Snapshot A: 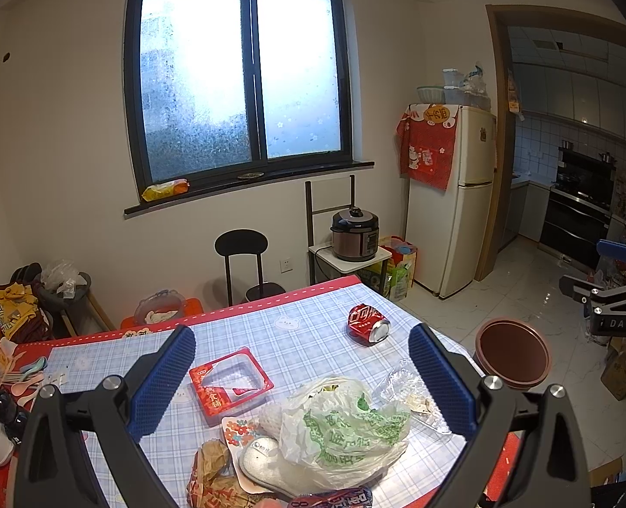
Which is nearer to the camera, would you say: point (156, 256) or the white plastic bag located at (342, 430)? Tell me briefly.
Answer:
The white plastic bag located at (342, 430) is in front.
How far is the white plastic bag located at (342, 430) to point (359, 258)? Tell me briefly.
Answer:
It comes to 130.0 cm.
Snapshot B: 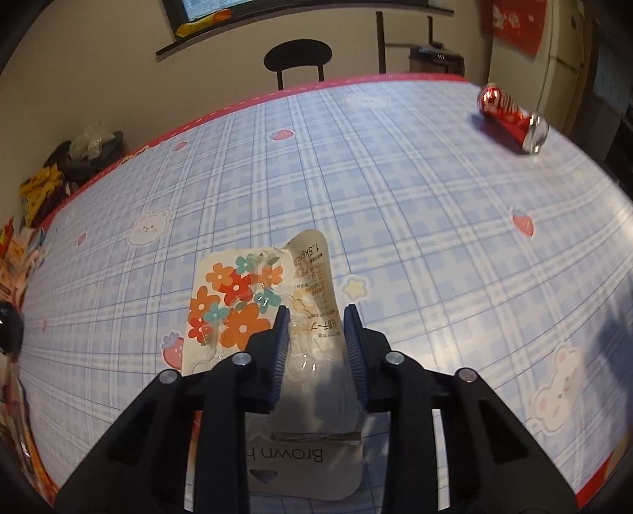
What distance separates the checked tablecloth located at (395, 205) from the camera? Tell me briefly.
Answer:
The checked tablecloth located at (395, 205) sits about 18.2 cm away.
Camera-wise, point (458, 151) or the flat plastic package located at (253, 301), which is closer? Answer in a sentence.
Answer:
The flat plastic package located at (253, 301) is the nearer one.
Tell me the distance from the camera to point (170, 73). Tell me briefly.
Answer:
I'd say 71.8 cm.
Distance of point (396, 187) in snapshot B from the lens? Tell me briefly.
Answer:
Point (396, 187) in snapshot B sits about 19.4 cm away.
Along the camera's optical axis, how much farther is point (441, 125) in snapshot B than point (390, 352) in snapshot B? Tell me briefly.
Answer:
16.6 cm more distance.
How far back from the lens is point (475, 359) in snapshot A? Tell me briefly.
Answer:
57.2 cm.
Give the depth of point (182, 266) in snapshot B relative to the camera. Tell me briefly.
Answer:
I'd estimate 18.4 cm.
